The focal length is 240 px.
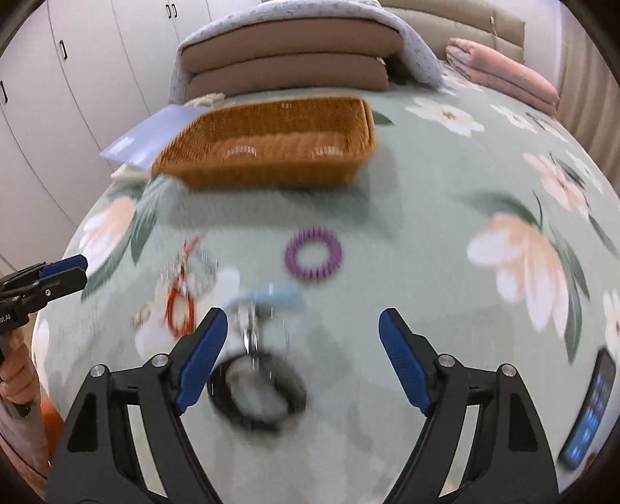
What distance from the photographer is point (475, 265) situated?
197 mm

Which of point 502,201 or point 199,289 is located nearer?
point 199,289

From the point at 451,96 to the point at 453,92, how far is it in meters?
0.084

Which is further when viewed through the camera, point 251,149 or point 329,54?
point 329,54

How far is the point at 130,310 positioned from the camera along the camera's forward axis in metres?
0.212

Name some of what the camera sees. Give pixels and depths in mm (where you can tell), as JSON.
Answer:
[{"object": "white bead bracelet", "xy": [327, 151]}, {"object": "black band", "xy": [251, 421]}, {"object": "blanket", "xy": [295, 66], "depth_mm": 507}, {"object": "lilac folder", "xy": [151, 135], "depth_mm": 402}, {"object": "phone", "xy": [591, 411]}, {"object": "brown wicker basket", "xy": [271, 174], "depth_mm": 260}]

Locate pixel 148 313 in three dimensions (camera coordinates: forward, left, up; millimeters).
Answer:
(209, 163, -68)

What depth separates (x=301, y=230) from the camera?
248 millimetres

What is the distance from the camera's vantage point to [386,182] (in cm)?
28.1

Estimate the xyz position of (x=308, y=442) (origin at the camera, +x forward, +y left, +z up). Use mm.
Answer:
(132, -5, -142)

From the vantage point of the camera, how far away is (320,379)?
162 millimetres

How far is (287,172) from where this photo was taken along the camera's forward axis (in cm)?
25.4

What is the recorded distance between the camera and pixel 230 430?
141 mm

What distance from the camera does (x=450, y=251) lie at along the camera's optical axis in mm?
211

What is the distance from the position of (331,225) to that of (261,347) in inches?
5.52

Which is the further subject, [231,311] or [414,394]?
[231,311]

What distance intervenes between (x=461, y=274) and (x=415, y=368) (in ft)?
0.551

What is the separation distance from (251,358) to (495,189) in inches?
14.94
